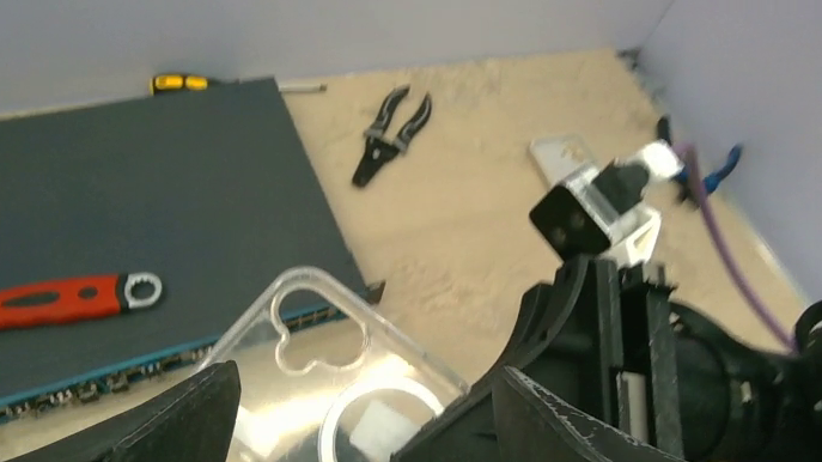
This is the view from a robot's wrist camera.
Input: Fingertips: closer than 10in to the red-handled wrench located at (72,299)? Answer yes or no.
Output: No
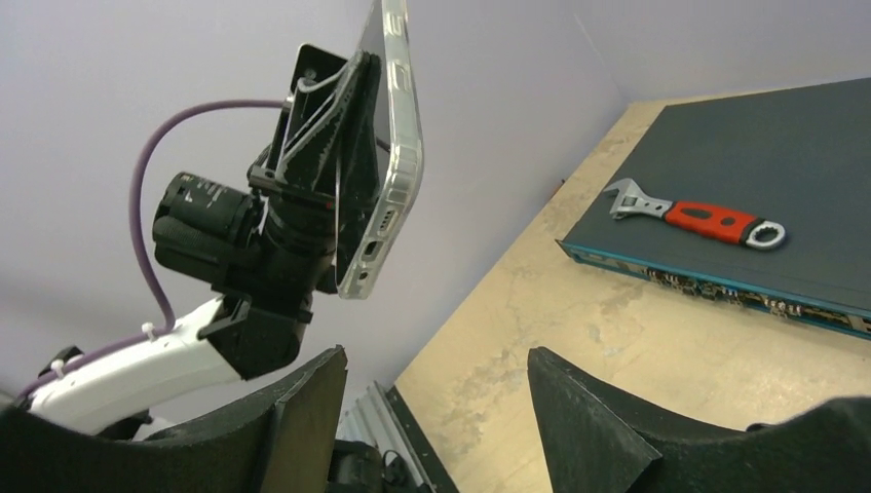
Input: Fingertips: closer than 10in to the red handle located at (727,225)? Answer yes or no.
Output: No
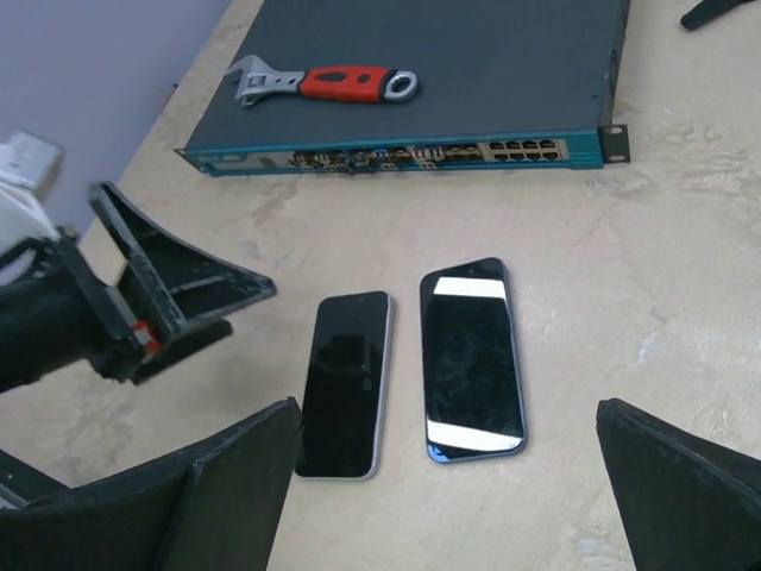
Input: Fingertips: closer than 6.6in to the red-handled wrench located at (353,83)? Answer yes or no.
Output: No
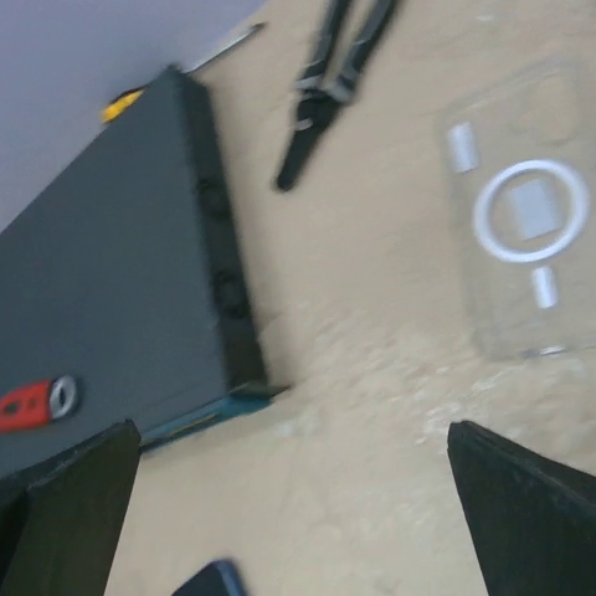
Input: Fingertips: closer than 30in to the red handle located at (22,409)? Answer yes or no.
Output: Yes
